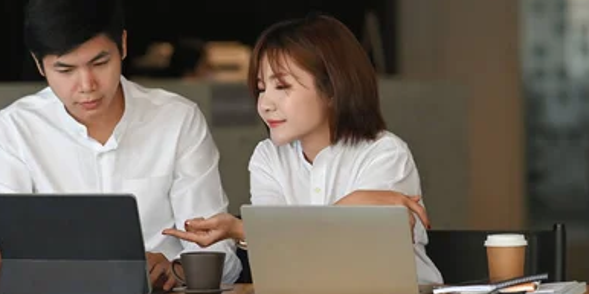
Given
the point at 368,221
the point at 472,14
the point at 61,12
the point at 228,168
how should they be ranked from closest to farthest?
the point at 368,221 → the point at 61,12 → the point at 228,168 → the point at 472,14

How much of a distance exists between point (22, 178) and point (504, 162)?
42.5 feet

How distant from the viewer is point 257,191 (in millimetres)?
5265

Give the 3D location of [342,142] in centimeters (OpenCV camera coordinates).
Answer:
(10, -1, 515)

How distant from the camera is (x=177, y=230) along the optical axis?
15.5 feet

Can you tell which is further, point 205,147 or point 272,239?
point 205,147

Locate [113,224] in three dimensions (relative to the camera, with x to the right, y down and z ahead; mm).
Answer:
(-309, 133, 4394)

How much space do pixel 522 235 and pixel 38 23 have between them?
1039 mm

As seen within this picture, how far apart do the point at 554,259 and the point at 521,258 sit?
25.2 inches

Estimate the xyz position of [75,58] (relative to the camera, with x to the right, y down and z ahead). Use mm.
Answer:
(-424, -171, 4989)

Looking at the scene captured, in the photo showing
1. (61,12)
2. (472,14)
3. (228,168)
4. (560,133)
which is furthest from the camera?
(560,133)

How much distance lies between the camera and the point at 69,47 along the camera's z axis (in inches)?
195

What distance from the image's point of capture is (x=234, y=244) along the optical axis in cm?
528

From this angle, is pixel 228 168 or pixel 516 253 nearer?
pixel 516 253

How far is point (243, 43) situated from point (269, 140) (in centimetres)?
1176

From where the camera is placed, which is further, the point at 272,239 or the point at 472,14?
the point at 472,14

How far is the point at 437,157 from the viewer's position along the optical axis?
1124cm

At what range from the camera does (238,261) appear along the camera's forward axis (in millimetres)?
5281

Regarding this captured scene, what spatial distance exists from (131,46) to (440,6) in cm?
254

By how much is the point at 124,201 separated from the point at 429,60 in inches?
536

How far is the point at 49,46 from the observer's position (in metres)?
4.96

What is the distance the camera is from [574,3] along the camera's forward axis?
22529 mm

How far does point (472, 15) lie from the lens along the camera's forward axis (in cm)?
1784
